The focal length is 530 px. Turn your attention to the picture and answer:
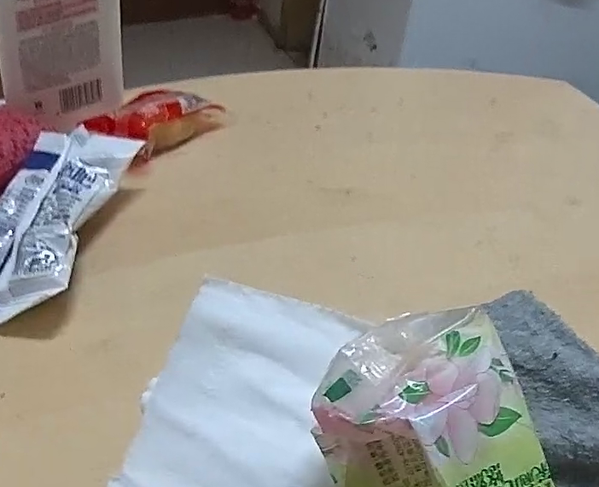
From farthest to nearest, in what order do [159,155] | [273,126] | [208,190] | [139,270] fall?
[273,126] → [159,155] → [208,190] → [139,270]

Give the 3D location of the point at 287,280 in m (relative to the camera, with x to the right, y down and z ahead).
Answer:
(-0.005, 0.015, 0.215)

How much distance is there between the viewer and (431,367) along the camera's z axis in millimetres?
110

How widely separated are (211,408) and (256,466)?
2.2 centimetres

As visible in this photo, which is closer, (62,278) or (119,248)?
(62,278)

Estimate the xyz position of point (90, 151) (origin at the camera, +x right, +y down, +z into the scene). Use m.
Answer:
(-0.109, -0.051, 0.253)

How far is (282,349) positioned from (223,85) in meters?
0.289

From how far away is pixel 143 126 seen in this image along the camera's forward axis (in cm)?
27.7

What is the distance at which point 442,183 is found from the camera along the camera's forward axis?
11.20 inches

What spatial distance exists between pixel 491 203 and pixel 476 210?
0.014 m

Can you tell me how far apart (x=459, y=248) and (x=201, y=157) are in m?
0.154

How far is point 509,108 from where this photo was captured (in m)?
0.393

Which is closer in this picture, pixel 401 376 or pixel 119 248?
pixel 401 376

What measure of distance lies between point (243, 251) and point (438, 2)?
1436mm

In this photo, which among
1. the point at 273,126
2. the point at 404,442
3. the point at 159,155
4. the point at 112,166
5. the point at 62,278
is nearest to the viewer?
the point at 404,442

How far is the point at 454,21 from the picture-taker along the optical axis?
1.454 m

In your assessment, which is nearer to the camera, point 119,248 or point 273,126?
point 119,248

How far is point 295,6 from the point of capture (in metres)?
2.724

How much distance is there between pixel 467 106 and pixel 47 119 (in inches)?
11.74

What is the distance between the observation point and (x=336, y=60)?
6.816 feet

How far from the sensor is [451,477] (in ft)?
0.312

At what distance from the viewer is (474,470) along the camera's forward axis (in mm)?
97

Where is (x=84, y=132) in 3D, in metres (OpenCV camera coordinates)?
(-0.117, -0.063, 0.264)
